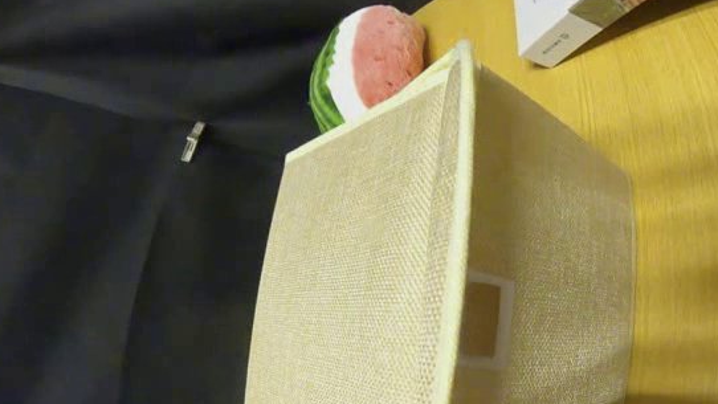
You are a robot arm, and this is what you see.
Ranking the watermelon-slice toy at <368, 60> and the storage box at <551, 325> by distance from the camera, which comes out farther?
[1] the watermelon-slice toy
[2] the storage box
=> [1] the watermelon-slice toy
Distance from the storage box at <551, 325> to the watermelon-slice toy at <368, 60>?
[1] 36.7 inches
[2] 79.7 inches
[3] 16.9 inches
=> [3] 16.9 inches
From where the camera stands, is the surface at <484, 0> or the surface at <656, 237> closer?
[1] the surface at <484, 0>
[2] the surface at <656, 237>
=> [2] the surface at <656, 237>
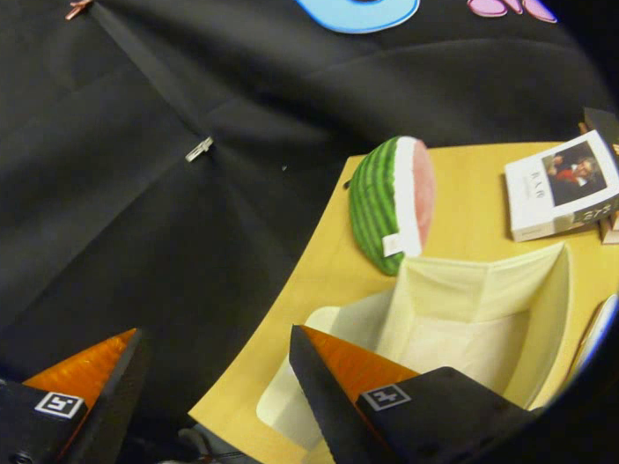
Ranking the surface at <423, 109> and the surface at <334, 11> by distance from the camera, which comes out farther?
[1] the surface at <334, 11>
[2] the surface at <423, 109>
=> [2] the surface at <423, 109>
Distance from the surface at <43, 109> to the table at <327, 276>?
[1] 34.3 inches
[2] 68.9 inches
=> [1] 34.3 inches
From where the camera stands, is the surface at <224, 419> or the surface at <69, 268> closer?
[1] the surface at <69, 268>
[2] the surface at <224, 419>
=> [2] the surface at <224, 419>
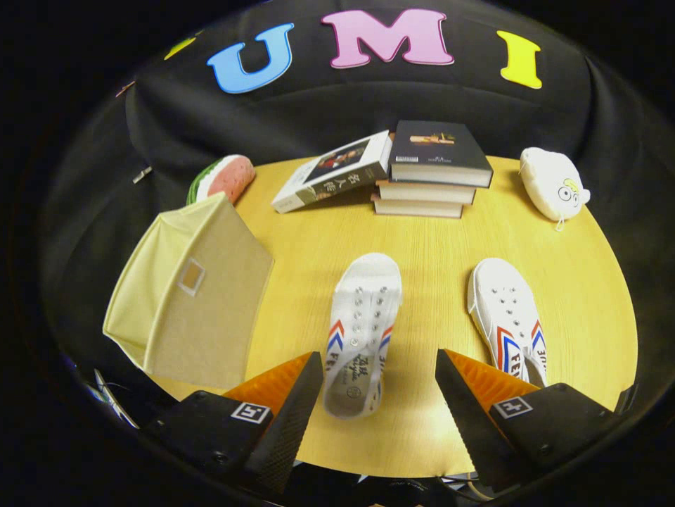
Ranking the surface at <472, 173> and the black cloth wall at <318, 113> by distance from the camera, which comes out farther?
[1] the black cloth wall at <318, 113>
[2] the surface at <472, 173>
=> [1] the black cloth wall at <318, 113>
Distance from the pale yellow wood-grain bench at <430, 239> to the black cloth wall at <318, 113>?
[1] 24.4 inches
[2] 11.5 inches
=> [1] 24.4 inches
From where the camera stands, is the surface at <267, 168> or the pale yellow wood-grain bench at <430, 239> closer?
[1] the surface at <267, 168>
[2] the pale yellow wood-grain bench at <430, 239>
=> [2] the pale yellow wood-grain bench at <430, 239>
